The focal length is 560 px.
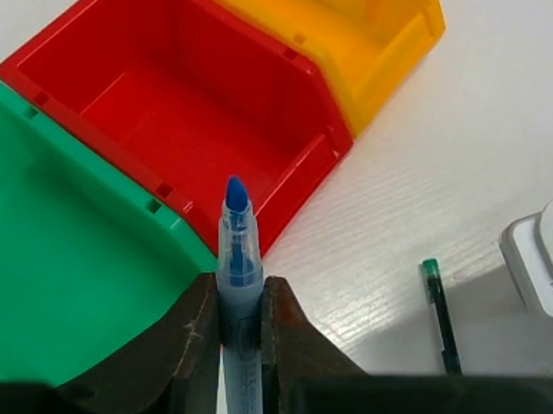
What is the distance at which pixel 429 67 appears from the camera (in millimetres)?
425

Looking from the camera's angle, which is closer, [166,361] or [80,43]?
[166,361]

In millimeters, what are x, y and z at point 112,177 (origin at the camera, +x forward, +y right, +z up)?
(285, -84, 15)

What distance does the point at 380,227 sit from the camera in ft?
1.22

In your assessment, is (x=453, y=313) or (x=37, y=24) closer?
(x=453, y=313)

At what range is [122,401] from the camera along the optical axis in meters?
0.07

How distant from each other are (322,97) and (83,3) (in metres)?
0.15

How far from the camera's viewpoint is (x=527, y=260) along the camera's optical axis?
208 mm

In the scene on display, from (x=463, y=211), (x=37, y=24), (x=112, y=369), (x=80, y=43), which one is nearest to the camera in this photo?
(x=112, y=369)

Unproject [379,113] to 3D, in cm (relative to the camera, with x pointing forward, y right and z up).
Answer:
(40.5, 7.4, 6.7)

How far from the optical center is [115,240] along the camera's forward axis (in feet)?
1.15

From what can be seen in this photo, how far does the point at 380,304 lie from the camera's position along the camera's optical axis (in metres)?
0.35

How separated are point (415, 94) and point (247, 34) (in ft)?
0.49

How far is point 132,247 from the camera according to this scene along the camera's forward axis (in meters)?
0.35

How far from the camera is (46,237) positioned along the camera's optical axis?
347mm

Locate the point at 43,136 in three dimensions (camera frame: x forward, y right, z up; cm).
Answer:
(29.1, -12.3, 3.7)

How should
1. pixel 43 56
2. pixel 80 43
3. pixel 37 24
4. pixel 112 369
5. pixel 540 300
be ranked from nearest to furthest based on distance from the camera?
pixel 112 369
pixel 540 300
pixel 43 56
pixel 80 43
pixel 37 24

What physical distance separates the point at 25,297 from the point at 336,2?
0.30 metres

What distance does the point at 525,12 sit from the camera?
0.45m

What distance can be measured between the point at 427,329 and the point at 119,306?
0.627 feet

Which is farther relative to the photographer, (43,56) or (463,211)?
(463,211)

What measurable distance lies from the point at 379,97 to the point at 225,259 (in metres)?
0.27

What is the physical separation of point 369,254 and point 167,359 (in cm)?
28.6
